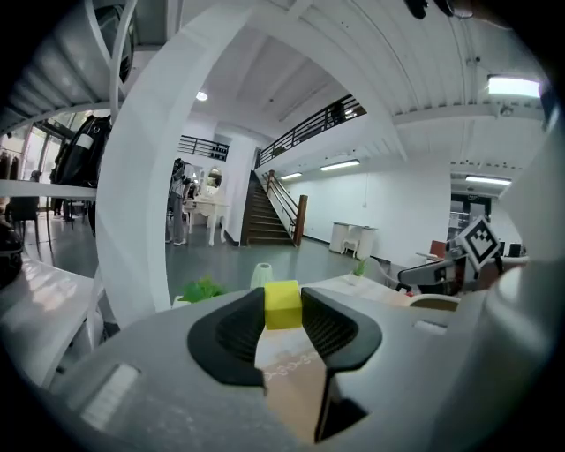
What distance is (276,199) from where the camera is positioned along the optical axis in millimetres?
4571

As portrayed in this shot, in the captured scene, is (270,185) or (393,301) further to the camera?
(270,185)

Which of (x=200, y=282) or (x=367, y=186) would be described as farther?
(x=367, y=186)

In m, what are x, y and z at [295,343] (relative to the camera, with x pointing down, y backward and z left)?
(0.249, -0.220, -0.029)

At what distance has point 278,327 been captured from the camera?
10.0 cm

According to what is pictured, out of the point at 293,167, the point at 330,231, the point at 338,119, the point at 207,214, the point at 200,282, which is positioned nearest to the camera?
the point at 200,282

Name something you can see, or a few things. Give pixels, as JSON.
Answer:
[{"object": "yellow block", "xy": [282, 305]}]

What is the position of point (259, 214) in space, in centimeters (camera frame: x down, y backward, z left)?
(-25.6, -366.2, 59.7)

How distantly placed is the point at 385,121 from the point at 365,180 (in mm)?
1813

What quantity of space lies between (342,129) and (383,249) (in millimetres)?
2779

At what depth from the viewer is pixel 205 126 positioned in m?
4.545

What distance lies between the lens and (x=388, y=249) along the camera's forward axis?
2451 mm

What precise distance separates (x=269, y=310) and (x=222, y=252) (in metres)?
2.211

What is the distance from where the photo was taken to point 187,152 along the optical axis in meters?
4.270

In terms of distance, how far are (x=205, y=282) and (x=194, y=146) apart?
637.6cm

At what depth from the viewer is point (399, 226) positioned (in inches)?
90.92

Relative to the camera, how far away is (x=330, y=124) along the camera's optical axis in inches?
111.68

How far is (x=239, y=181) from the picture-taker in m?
2.633
